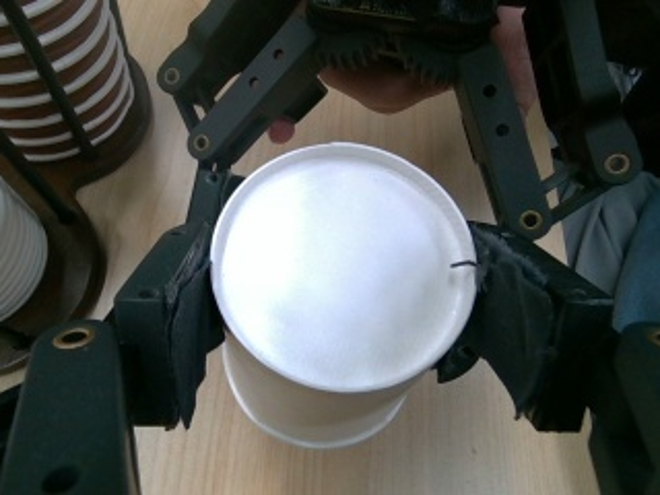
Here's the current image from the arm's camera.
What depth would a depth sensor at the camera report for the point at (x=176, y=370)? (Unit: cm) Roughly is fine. 7cm
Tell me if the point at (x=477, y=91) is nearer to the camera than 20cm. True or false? true
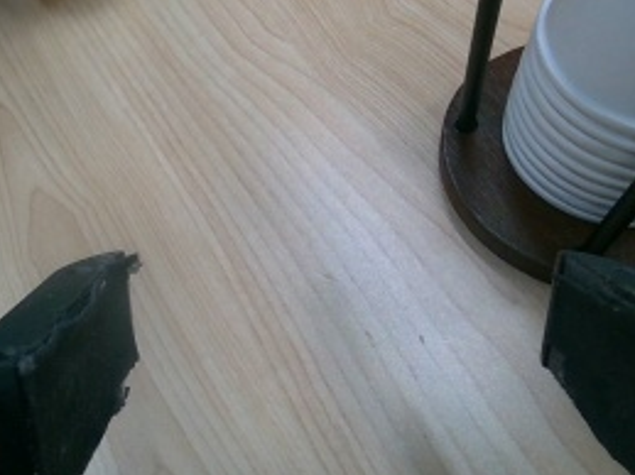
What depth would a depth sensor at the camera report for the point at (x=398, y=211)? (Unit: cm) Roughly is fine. 20cm
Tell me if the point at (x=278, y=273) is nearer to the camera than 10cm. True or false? false
